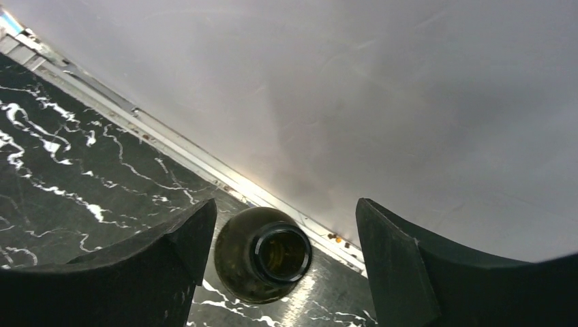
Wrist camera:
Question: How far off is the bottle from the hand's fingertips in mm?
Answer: 27

